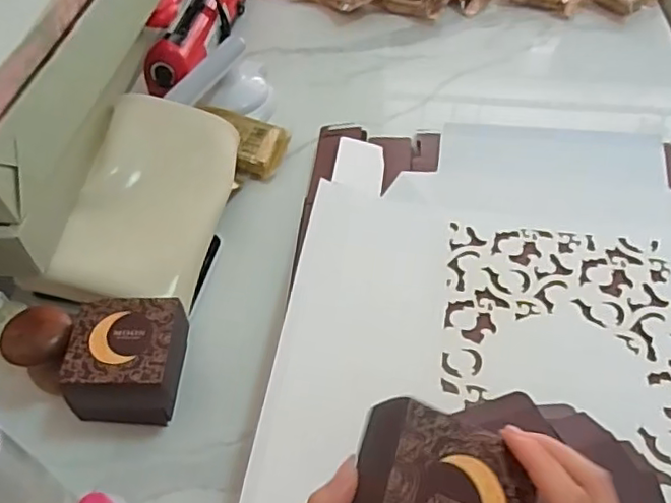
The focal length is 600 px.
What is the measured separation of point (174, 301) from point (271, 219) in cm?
22.5

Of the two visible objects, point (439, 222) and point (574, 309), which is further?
point (439, 222)

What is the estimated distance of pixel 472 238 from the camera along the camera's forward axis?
2.125 ft

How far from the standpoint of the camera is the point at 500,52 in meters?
0.893

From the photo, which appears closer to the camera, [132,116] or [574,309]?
[574,309]

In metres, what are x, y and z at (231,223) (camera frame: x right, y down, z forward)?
(-0.124, -0.032, 0.711)

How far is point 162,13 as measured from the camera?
2.529 feet

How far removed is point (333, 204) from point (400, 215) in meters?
0.074

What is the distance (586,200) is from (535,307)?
0.175m

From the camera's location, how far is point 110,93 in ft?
2.181

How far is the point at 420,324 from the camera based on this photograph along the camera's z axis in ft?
1.878

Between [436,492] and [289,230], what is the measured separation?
18.35 inches

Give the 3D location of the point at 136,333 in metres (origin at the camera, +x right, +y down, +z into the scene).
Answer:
(-0.168, 0.070, 0.500)

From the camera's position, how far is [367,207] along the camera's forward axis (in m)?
0.658

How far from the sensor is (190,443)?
53.4 cm

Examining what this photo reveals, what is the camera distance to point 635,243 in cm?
63.3

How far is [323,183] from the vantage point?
663 millimetres

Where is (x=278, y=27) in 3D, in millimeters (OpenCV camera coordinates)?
(-93, -355, 982)

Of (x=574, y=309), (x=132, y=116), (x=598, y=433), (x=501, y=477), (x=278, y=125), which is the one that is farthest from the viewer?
(x=278, y=125)

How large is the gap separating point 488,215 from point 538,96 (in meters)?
0.238

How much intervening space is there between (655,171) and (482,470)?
1.723ft

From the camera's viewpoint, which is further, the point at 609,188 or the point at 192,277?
the point at 609,188

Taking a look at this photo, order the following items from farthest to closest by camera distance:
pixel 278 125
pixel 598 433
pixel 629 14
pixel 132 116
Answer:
pixel 629 14 → pixel 278 125 → pixel 132 116 → pixel 598 433
